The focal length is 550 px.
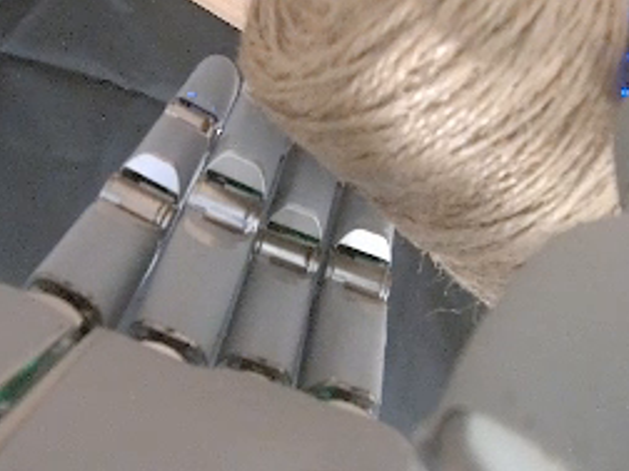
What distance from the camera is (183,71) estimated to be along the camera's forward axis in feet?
1.53

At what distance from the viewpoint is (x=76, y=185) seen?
43.0cm

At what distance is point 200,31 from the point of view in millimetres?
473

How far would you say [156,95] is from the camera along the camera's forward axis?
0.46 meters

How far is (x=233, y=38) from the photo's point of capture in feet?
1.59

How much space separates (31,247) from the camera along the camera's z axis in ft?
1.37

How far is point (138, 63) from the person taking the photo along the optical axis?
452 mm
